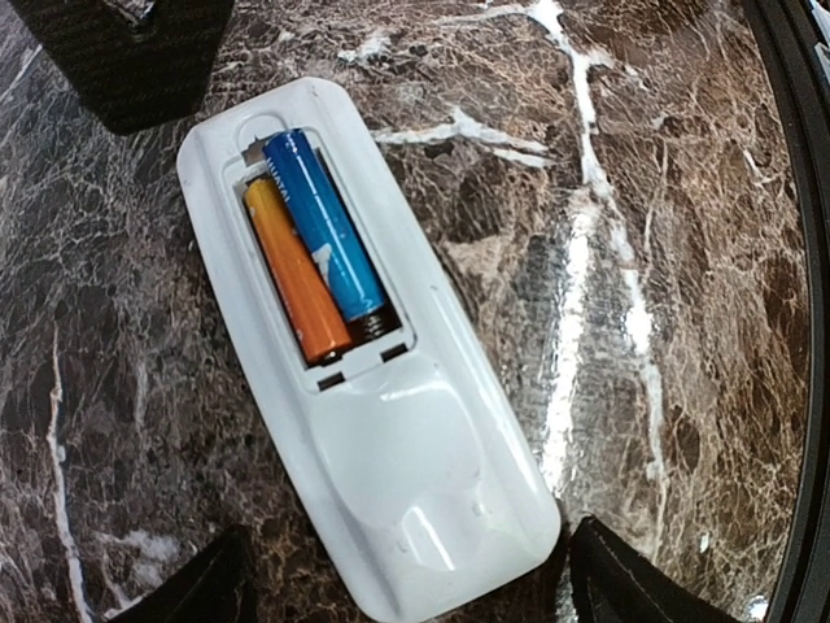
With respect to the fingertips, the small blue cylindrical battery located at [324, 226] shows up on the left side of the frame.
The answer for where the small blue cylindrical battery located at [324, 226] is vertically in the image relative to the orange battery located at [320, 331] is up.
Direction to move the gripper sideways, away from the orange battery located at [320, 331]: right.
